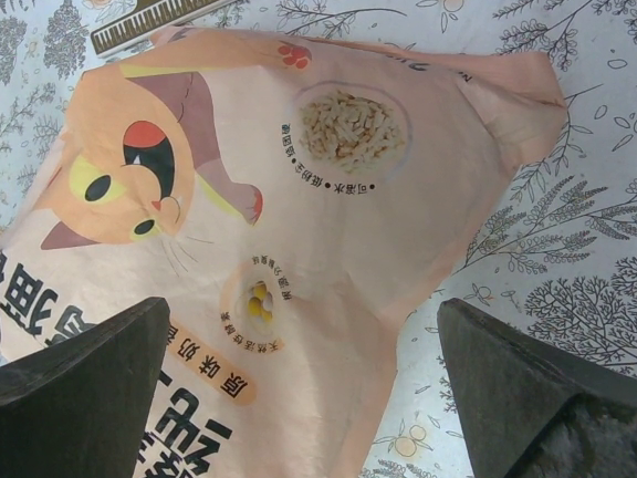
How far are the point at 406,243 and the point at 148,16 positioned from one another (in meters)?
0.271

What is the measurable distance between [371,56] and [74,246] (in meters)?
0.146

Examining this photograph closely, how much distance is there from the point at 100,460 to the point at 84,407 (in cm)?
1.5

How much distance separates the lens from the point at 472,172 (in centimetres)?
19.2

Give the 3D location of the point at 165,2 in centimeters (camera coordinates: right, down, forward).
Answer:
(-10.6, -16.3, 33.0)

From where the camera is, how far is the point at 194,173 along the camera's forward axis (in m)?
0.190

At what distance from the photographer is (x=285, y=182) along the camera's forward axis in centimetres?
18.1

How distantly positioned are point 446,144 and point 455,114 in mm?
14

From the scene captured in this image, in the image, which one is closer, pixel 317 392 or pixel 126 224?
pixel 317 392

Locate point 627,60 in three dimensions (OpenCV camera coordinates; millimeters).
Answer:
(131, -76, 206)

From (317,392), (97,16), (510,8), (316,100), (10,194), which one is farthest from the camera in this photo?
(10,194)

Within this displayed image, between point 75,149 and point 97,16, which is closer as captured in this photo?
point 75,149

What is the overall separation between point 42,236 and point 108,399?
0.122 m

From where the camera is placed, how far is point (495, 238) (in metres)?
0.231

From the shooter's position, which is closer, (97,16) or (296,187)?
(296,187)

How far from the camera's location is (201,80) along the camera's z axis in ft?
0.637

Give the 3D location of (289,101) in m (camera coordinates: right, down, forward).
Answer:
(-0.012, -0.054, 0.188)

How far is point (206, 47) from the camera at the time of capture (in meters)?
0.199

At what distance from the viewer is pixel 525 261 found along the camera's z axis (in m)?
0.225

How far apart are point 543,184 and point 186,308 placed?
0.167m

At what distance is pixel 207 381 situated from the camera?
6.95 inches

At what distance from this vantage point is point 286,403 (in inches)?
6.59

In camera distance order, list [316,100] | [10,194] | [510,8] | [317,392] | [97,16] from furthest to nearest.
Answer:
[10,194], [97,16], [510,8], [316,100], [317,392]
